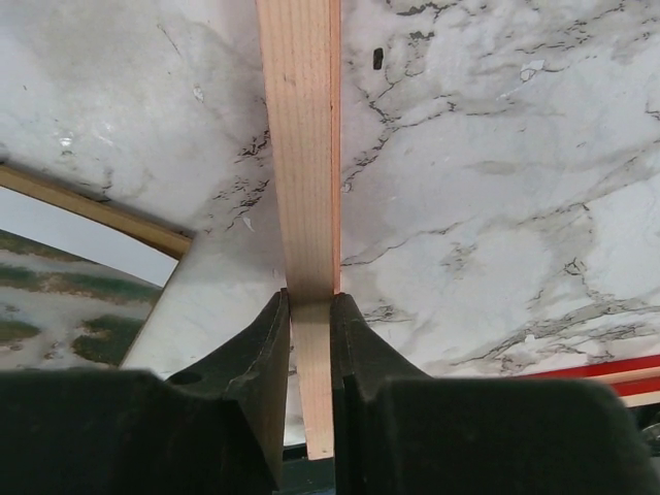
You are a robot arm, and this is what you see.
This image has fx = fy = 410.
In this image, is the point at (260, 336) over 7 centimetres away from the camera?
1: Yes
2: No

1

Range to the point at (165, 311)?
1: 7.8 centimetres
2: 16.3 centimetres

2

The point at (578, 317) further away than the point at (483, 24)?
1: No
2: Yes

2

